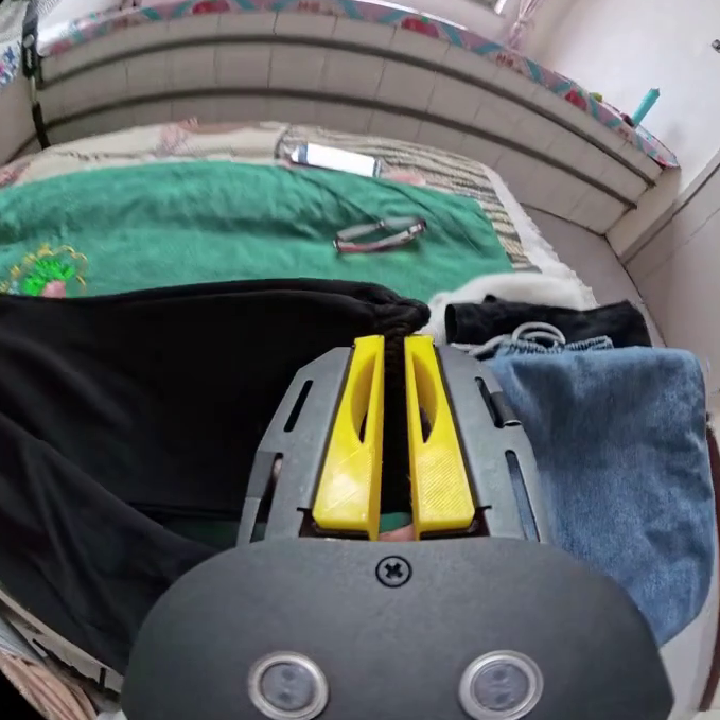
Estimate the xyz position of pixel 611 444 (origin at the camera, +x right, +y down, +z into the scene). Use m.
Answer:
(0.243, 0.089, 0.220)

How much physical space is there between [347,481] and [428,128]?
149.6 centimetres

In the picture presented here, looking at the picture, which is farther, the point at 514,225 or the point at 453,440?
the point at 514,225

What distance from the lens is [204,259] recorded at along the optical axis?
1.263 feet

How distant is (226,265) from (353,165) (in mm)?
351

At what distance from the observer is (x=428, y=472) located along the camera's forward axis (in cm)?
6.8

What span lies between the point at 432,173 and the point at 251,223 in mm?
433

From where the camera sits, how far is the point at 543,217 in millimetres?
1492

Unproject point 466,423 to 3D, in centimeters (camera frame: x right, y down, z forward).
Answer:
(2.9, 1.8, 7.7)

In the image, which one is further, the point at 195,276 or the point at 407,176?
the point at 407,176

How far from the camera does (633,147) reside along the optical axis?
37.02 inches

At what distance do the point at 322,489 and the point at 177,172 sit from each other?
630 mm

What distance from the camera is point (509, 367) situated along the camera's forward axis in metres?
0.240

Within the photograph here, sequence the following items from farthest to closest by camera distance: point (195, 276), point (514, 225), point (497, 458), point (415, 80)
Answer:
point (415, 80) > point (514, 225) > point (195, 276) > point (497, 458)

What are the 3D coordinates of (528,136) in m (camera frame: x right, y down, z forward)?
(0.790, -1.099, 1.048)

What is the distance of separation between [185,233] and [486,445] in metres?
0.495

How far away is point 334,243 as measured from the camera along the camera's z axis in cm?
44.0

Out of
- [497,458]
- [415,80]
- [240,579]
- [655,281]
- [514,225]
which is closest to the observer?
[240,579]

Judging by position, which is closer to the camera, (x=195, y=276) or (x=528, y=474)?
(x=528, y=474)

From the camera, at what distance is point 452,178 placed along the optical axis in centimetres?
60.0

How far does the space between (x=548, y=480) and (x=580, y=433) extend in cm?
5.6

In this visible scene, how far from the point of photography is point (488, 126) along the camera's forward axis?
1036 millimetres

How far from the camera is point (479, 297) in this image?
1.099 ft
